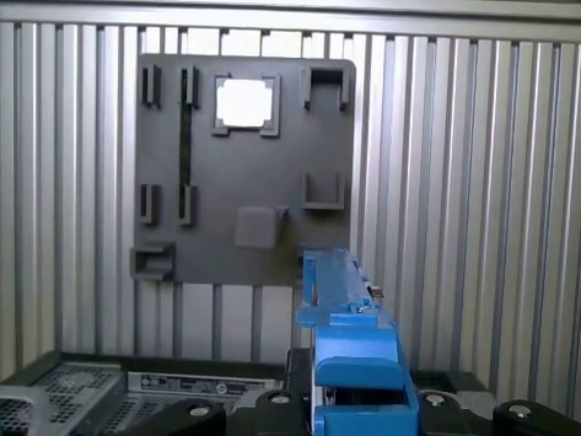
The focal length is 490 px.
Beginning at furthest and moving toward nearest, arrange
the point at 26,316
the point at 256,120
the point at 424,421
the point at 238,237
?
the point at 26,316 → the point at 256,120 → the point at 238,237 → the point at 424,421

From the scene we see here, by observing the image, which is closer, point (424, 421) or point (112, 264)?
point (424, 421)

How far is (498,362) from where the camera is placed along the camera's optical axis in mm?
471

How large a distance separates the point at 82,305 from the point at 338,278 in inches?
15.09

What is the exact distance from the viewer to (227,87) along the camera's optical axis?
0.450 meters

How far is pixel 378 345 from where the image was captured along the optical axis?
115mm

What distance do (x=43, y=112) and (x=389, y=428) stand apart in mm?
477

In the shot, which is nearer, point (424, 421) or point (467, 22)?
point (424, 421)

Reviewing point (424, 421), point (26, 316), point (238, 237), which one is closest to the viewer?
point (424, 421)

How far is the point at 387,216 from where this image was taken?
1.537 feet

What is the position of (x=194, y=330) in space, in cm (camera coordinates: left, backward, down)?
(9.4, -47.9, 11.1)

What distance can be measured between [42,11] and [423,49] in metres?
0.368

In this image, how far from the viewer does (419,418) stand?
10.4cm

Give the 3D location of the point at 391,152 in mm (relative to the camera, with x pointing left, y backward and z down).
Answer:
(-97, -466, -63)

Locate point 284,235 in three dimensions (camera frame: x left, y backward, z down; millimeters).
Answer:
(6, -468, 17)

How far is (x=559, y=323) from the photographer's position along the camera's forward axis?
0.469 meters

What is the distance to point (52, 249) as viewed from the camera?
47.9cm

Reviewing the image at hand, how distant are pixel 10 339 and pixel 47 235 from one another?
0.365ft

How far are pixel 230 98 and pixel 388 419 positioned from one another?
0.388 meters

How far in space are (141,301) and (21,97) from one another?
0.752 feet

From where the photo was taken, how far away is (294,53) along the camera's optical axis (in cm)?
46.6

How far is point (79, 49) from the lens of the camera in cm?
47.1
